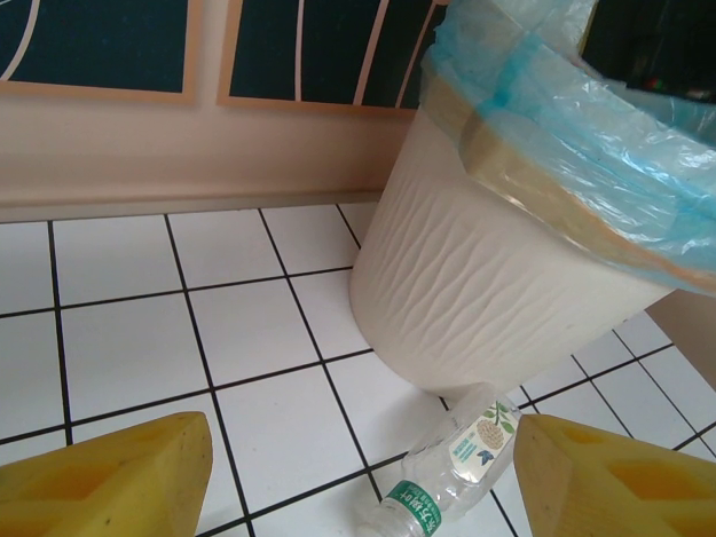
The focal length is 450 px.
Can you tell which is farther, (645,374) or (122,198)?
(645,374)

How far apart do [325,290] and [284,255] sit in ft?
0.19

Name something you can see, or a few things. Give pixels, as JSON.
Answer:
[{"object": "clear crumpled bottle", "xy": [449, 468]}]

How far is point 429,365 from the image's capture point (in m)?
0.40

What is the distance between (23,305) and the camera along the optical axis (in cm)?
35.4

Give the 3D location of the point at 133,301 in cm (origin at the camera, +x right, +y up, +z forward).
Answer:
(-19.4, -2.9, 38.8)

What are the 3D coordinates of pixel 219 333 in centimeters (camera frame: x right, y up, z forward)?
(-12.2, -5.7, 39.6)

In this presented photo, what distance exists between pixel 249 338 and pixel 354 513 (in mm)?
168

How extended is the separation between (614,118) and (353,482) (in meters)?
0.30

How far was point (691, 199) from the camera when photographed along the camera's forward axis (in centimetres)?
21.9

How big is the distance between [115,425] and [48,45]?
290 mm

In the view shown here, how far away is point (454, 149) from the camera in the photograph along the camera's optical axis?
11.15 inches

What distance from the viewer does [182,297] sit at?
1.334 feet

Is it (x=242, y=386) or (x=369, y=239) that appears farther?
(x=369, y=239)

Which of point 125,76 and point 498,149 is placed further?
point 125,76

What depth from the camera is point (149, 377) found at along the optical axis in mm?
352

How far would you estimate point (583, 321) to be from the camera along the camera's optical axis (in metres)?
0.31

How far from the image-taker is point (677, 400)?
542mm
